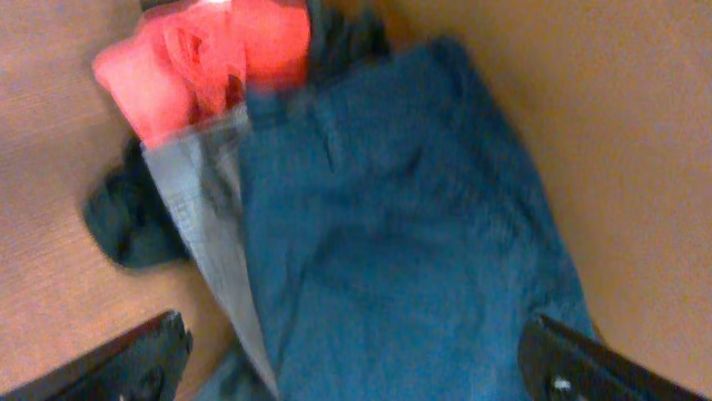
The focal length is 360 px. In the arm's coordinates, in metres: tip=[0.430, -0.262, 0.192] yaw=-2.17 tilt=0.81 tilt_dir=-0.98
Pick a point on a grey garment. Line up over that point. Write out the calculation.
Grey garment: pixel (194, 163)
Spot straight below the gripper: (279, 322)
Offset right in the image ≈ -0.055 m
Offset up in the image ≈ 0.092 m
Image right, in the arm's axes = (cos(yaw), sin(yaw)) = (cos(-2.17), sin(-2.17)) = (-0.564, -0.826)
Image up, in the arm's axes = (-sin(yaw), cos(yaw)) = (0.826, -0.564)
Move = offset right × image right + offset up × image up = -0.055 × (-0.564, -0.826) + 0.092 × (0.826, -0.564) = (0.107, -0.006) m
New position = tip + move = (0.430, -0.262) + (0.107, -0.006) = (0.537, -0.268) m
Distance to move = √(0.107² + (-0.006)²) = 0.107 m
Already lined up (within 0.02 m)? 0.107 ≥ 0.02, so no
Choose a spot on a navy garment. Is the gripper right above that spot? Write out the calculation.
Navy garment: pixel (408, 261)
Spot straight below the gripper: (279, 322)
Offset right in the image ≈ 0.077 m
Offset up in the image ≈ 0.037 m
Image right, in the arm's axes = (cos(yaw), sin(yaw)) = (cos(-2.17), sin(-2.17)) = (-0.564, -0.826)
Image up, in the arm's axes = (-sin(yaw), cos(yaw)) = (0.826, -0.564)
Move = offset right × image right + offset up × image up = 0.077 × (-0.564, -0.826) + 0.037 × (0.826, -0.564) = (-0.013, -0.084) m
New position = tip + move = (0.430, -0.262) + (-0.013, -0.084) = (0.417, -0.346) m
Distance to move = √((-0.013)² + (-0.084)²) = 0.085 m
Lined up (within 0.02 m)? 0.085 ≥ 0.02, so no
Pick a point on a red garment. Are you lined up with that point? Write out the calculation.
Red garment: pixel (208, 46)
Spot straight below the gripper: (279, 322)
Offset right in the image ≈ -0.057 m
Offset up in the image ≈ 0.177 m
Image right, in the arm's axes = (cos(yaw), sin(yaw)) = (cos(-2.17), sin(-2.17)) = (-0.564, -0.826)
Image up, in the arm's axes = (-sin(yaw), cos(yaw)) = (0.826, -0.564)
Move = offset right × image right + offset up × image up = -0.057 × (-0.564, -0.826) + 0.177 × (0.826, -0.564) = (0.178, -0.053) m
New position = tip + move = (0.430, -0.262) + (0.178, -0.053) = (0.608, -0.315) m
Distance to move = √(0.178² + (-0.053)²) = 0.186 m
Lined up (within 0.02 m)? 0.186 ≥ 0.02, so no
